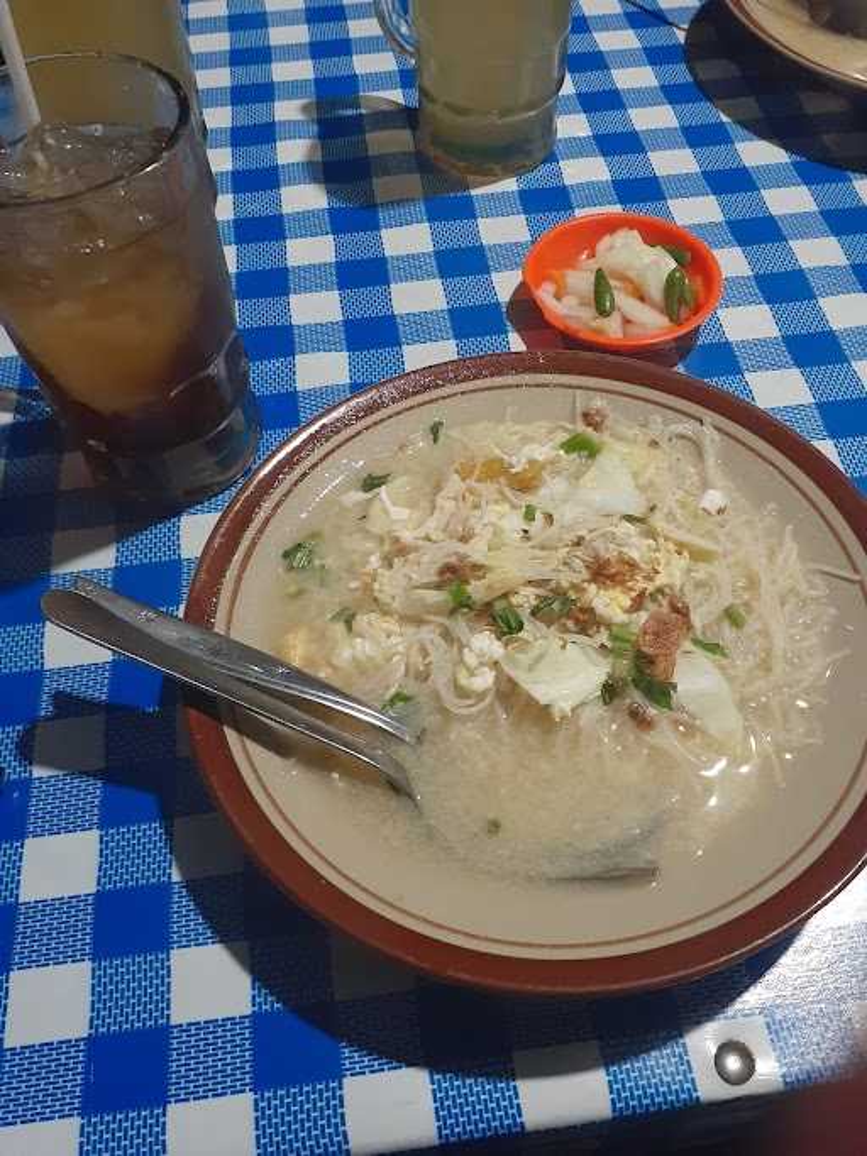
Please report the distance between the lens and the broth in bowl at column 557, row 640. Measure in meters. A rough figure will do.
I'd estimate 0.42 meters.
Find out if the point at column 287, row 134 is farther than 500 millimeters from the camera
yes
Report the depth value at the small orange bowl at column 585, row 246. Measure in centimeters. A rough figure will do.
About 58 centimeters from the camera.
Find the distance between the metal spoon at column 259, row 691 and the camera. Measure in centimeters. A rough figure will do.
Estimated at 40 centimeters.
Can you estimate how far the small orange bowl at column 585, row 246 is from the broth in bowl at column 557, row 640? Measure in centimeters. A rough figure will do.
Roughly 22 centimeters in a straight line.
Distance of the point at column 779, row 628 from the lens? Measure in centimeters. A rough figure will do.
The camera is 43 centimeters from the point at column 779, row 628.
